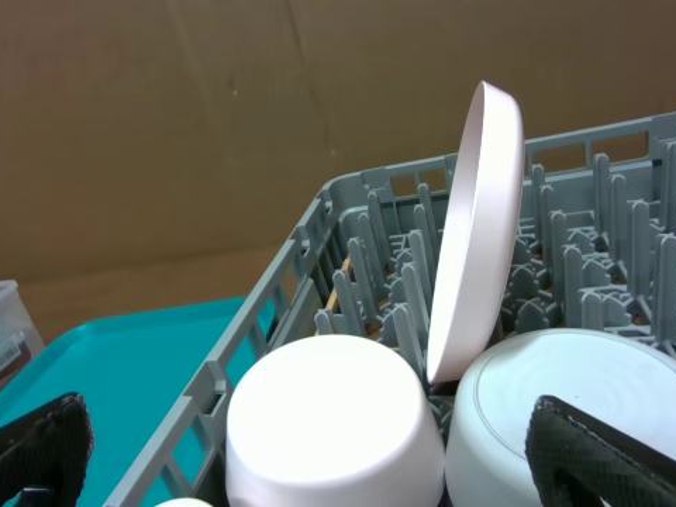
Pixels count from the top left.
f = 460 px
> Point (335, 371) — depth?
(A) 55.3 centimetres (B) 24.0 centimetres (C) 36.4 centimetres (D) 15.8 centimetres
B
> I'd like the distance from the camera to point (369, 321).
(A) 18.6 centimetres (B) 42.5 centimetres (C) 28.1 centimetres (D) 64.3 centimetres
B
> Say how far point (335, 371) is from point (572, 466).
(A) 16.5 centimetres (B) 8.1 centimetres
A
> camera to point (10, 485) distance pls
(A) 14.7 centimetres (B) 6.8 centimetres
B
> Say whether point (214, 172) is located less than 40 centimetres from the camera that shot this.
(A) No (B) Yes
A
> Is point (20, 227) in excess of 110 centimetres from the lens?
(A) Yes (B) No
B
